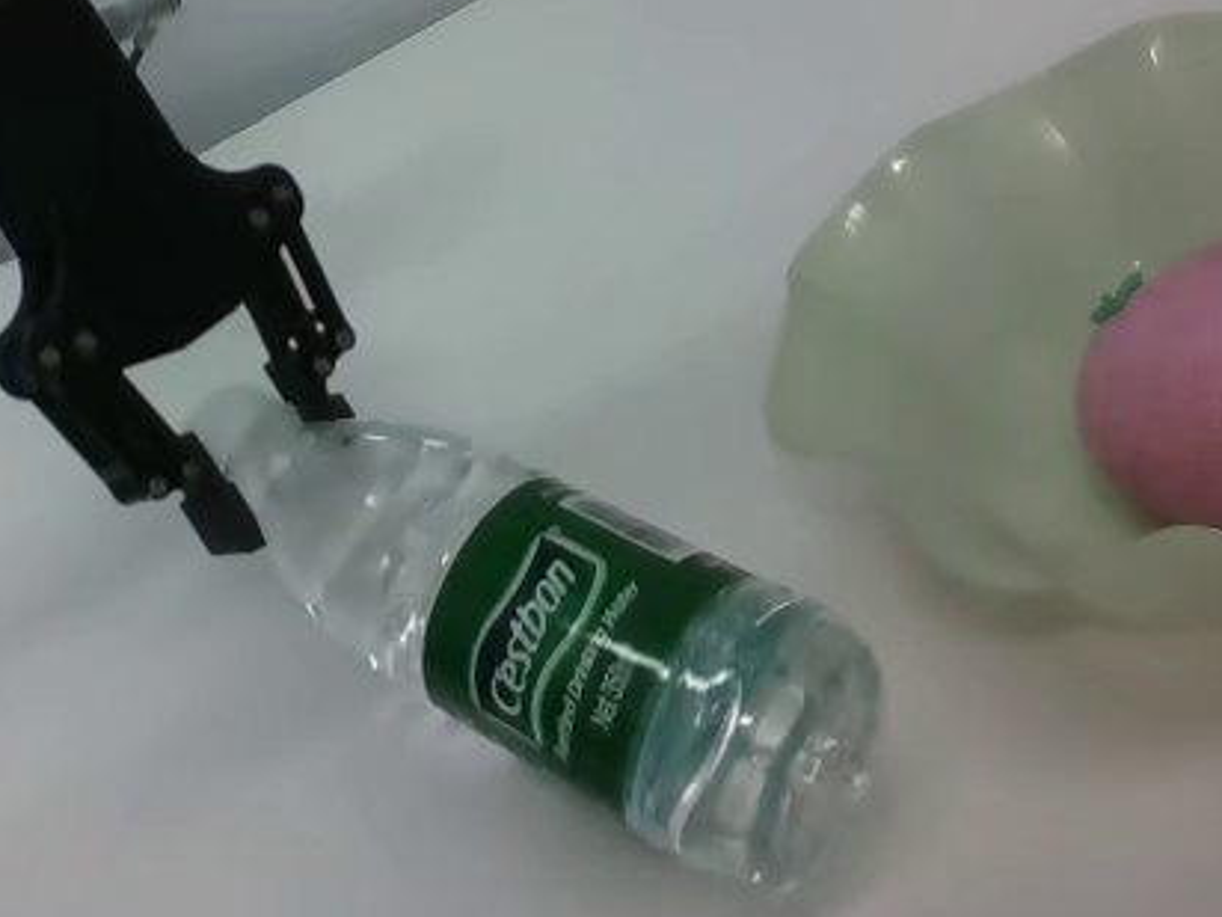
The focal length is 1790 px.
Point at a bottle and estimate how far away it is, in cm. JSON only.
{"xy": [701, 698], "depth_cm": 36.5}
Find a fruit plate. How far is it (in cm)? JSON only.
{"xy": [953, 283], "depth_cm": 47.9}
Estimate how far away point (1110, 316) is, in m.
0.414
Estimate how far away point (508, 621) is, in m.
0.394
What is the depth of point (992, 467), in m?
0.443
